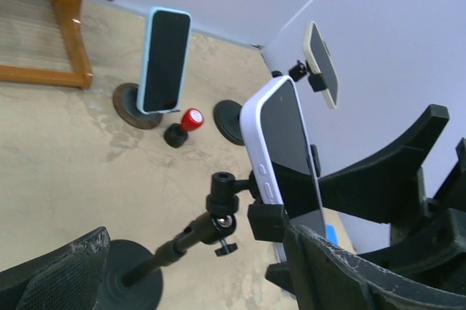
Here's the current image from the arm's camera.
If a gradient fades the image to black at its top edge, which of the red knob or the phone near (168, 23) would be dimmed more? the phone
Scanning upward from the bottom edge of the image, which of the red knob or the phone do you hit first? the red knob
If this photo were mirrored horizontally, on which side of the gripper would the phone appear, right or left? right
